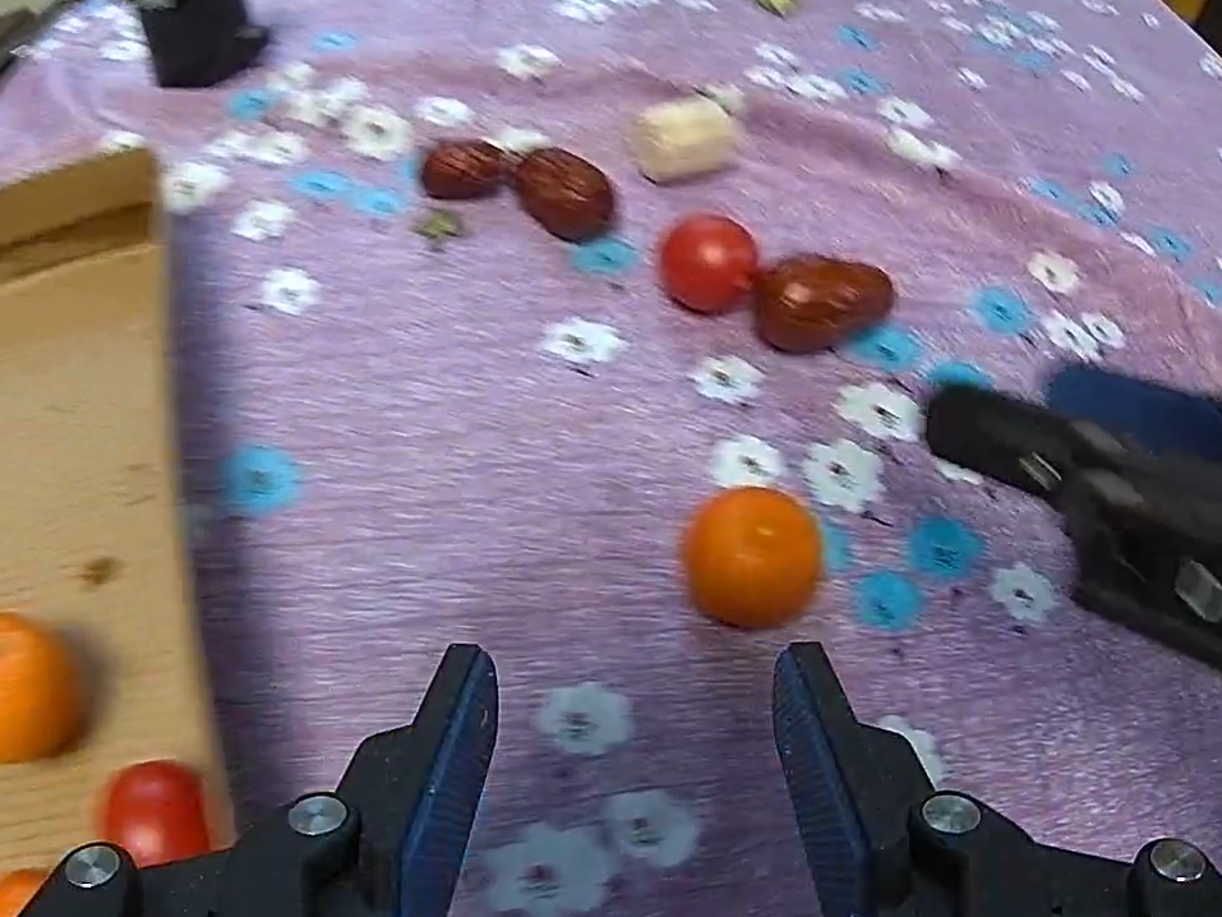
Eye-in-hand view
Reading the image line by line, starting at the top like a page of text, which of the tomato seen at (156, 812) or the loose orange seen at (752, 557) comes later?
The tomato

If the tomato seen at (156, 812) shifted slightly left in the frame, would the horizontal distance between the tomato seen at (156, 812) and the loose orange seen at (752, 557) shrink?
No

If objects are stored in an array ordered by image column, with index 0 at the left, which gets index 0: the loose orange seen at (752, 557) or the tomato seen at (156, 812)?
The tomato

